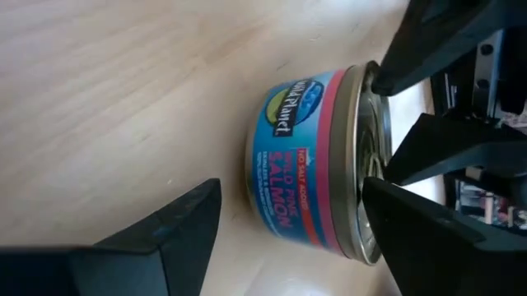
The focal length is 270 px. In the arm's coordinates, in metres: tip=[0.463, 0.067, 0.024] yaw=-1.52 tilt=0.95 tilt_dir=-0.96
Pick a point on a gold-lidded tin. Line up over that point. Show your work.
Gold-lidded tin: pixel (319, 139)
Going straight down, the gripper lands at: (290, 194)
Offset right in the picture: about -0.001 m
Offset up in the picture: about 0.021 m
Picture right, in the arm's axes = (cos(yaw), sin(yaw)) = (cos(-1.52), sin(-1.52)) = (0.051, -0.999)
Picture up, in the arm's axes = (-sin(yaw), cos(yaw)) = (0.999, 0.051)
Move = offset right * picture right + offset up * picture up = -0.001 * (0.051, -0.999) + 0.021 * (0.999, 0.051) = (0.021, 0.002) m
Target = tip + move = (0.463, 0.067) + (0.021, 0.002) = (0.484, 0.069) m
Distance to move = sqrt(0.021^2 + 0.002^2) = 0.021 m
Already lined up (within 0.02 m)? 0.021 >= 0.02, so no
